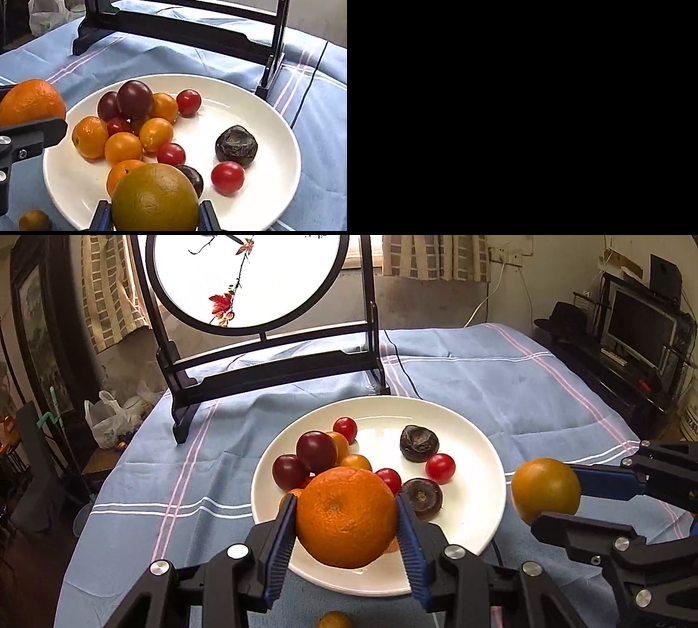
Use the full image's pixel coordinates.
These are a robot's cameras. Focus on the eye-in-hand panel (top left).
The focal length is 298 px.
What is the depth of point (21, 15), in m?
1.484
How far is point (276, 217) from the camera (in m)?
0.212
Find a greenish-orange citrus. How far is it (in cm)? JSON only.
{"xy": [155, 210], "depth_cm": 10.8}
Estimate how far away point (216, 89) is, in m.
0.370
